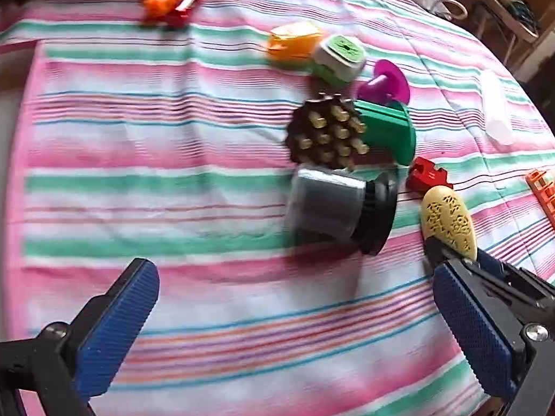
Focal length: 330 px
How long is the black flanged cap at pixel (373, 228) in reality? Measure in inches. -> 2.2 inches.
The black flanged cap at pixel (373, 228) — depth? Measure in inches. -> 8.0 inches.
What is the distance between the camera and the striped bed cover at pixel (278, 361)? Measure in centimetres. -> 16.6 centimetres.
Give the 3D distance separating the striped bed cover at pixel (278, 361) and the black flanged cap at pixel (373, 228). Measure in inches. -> 4.0 inches.
